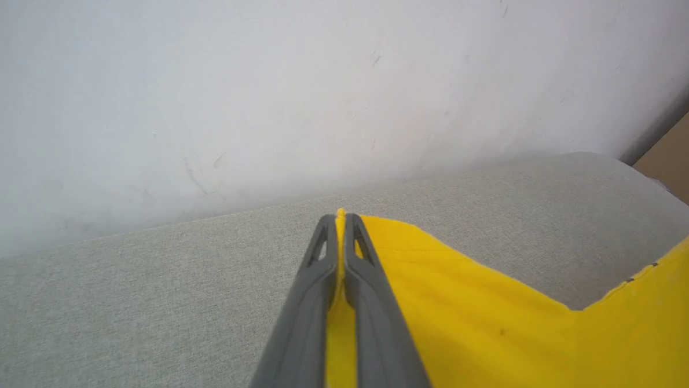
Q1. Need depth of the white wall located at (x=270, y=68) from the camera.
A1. 12.1 inches.

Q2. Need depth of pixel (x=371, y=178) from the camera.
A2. 19.6 inches.

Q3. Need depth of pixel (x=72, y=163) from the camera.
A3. 12.5 inches.

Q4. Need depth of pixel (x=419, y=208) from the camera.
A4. 13.8 inches.

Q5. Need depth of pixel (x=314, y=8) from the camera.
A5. 10.9 inches.

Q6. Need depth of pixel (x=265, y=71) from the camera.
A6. 12.1 inches.

